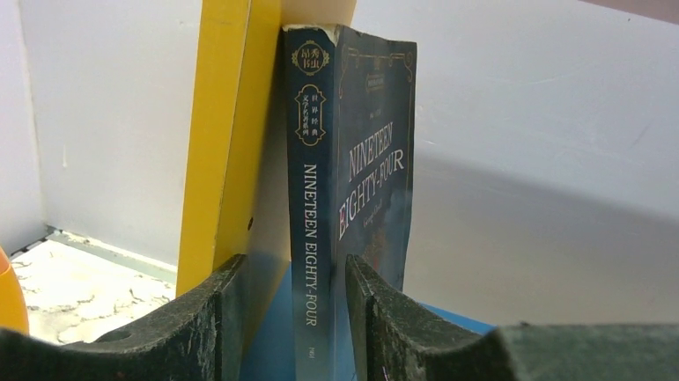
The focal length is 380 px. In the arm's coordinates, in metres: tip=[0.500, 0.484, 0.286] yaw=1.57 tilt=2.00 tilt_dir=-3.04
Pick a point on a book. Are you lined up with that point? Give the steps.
Book: at (350, 69)
Where the gripper would land if lowered vertically: (295, 260)
Error right in the picture ≈ 0.004 m
Error up in the picture ≈ 0.009 m
Picture right, in the arm's axes = (cos(yaw), sin(yaw)) = (cos(1.57), sin(1.57)) = (0.001, 1.000)
Picture up, in the arm's axes = (-sin(yaw), cos(yaw)) = (-1.000, 0.001)
Move = error right × picture right + error up × picture up = 0.004 × (0.001, 1.000) + 0.009 × (-1.000, 0.001) = (-0.009, 0.004) m
Target = tip + move = (0.500, 0.484) + (-0.009, 0.004) = (0.491, 0.488) m
Length of the move = √((-0.009)² + 0.004²) = 0.010 m
Lined up (within 0.02 m)? 0.010 < 0.02, so yes
